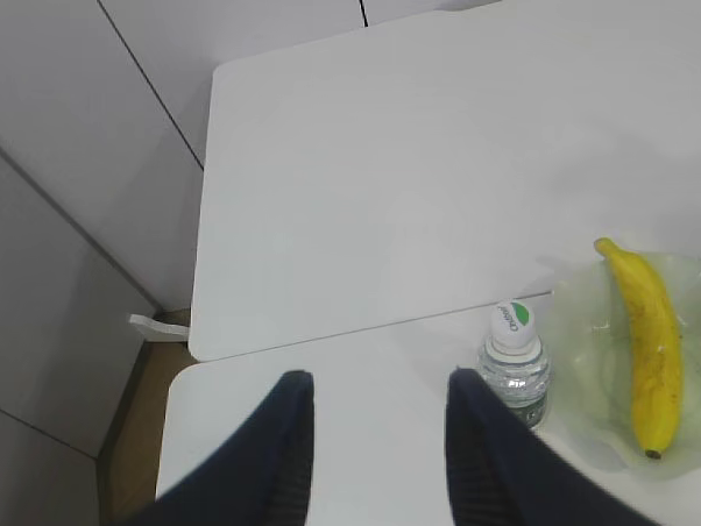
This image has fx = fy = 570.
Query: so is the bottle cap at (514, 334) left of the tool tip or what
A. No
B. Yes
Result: A
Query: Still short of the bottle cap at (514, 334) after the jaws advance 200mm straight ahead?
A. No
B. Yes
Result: B
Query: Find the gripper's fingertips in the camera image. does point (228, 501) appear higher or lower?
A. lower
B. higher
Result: A
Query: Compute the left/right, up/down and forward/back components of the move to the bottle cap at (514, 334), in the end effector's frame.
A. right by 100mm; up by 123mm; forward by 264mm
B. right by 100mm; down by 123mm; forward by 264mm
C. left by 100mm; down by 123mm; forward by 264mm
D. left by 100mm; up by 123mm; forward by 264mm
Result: B
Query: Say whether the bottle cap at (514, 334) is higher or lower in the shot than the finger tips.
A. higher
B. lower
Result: A
